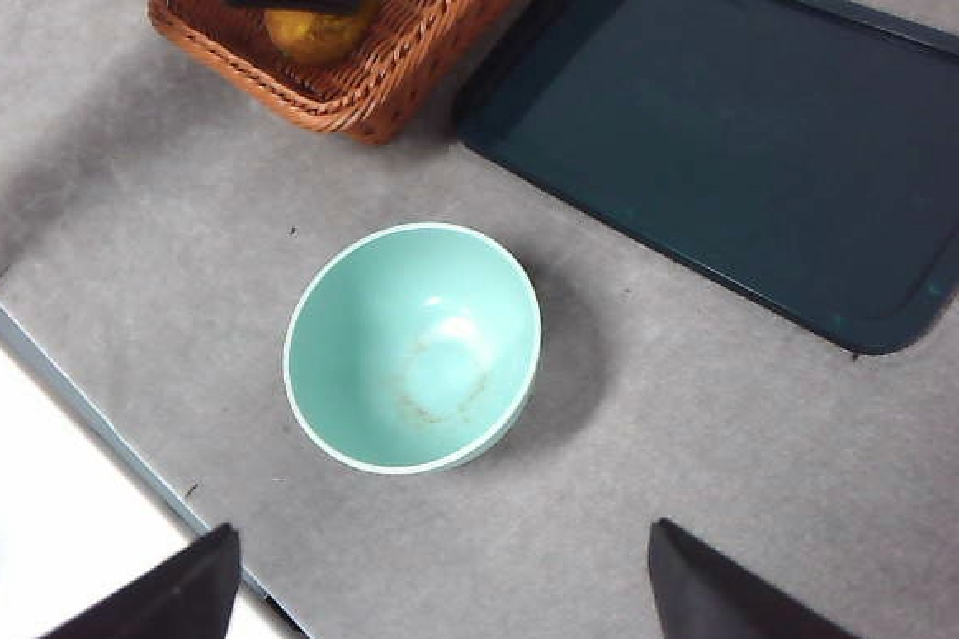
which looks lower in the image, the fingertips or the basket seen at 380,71 The fingertips.
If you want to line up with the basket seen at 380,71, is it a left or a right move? Left.
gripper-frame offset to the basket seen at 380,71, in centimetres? Left: 3.3 centimeters, up: 7.5 centimeters and forward: 30.3 centimeters.
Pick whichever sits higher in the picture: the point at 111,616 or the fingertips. The fingertips.
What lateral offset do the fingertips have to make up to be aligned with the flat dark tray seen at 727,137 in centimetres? Right: 14.3 centimeters.
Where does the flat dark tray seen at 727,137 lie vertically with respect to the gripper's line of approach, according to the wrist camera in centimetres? Up: 4.4 centimeters.
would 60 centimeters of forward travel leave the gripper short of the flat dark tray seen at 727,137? No.
